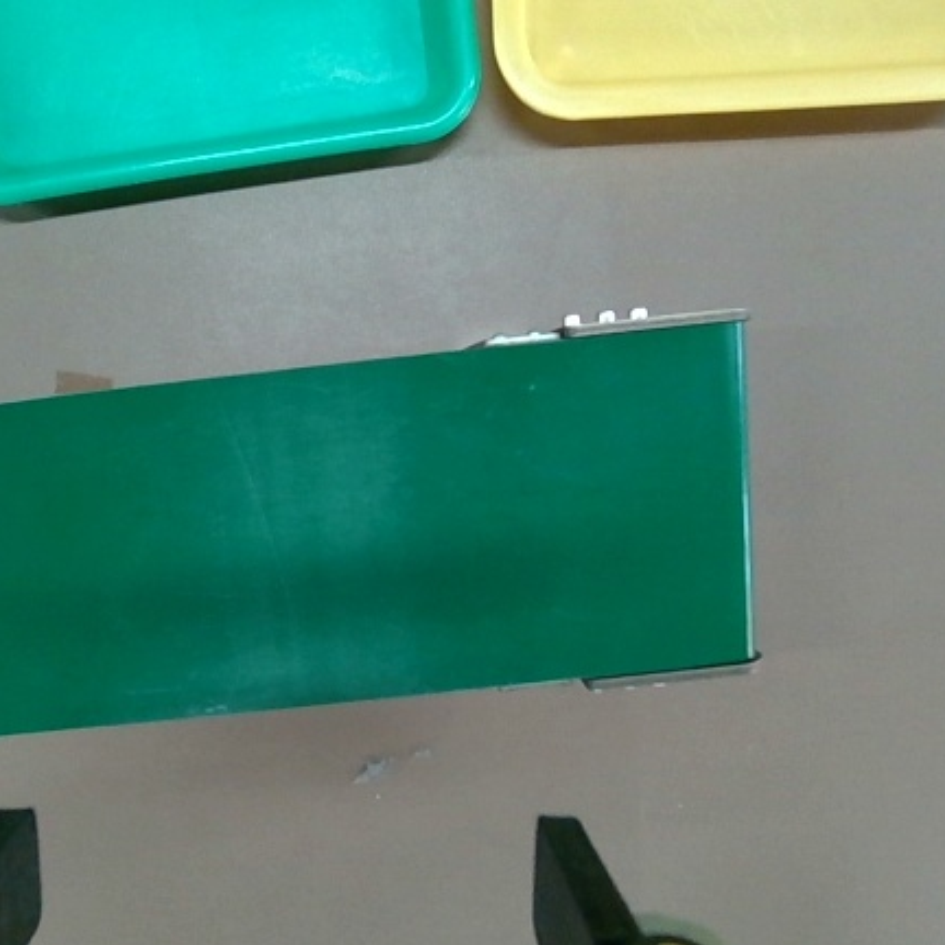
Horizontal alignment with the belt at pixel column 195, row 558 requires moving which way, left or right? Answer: The belt at pixel column 195, row 558? left.
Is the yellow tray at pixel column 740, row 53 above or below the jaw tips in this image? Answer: In the image, the yellow tray at pixel column 740, row 53 is above the jaw tips.
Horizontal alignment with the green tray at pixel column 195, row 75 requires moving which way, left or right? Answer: The green tray at pixel column 195, row 75? left.
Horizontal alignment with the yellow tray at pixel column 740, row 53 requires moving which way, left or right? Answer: The yellow tray at pixel column 740, row 53? right.
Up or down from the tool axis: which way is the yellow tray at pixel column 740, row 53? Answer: You'd move up.
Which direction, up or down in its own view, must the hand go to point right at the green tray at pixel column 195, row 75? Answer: Should be up.
